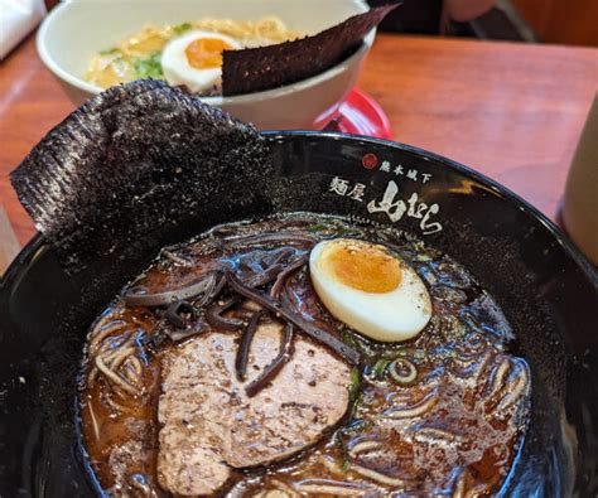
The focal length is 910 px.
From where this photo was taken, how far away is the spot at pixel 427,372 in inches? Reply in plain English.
I'd estimate 13.9 inches.
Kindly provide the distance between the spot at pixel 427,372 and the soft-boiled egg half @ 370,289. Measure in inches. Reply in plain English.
~1.6 inches
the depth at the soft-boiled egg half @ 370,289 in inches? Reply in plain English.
Somewhere near 14.5 inches.
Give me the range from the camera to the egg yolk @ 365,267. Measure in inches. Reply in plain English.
14.7 inches.
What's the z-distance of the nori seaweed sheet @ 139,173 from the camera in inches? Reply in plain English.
Estimated at 14.8 inches.
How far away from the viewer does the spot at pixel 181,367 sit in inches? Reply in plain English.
Approximately 13.7 inches.
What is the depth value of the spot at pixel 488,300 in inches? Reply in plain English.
Approximately 14.7 inches.
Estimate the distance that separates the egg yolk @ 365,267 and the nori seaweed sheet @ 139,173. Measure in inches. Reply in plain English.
They're about 4.0 inches apart.
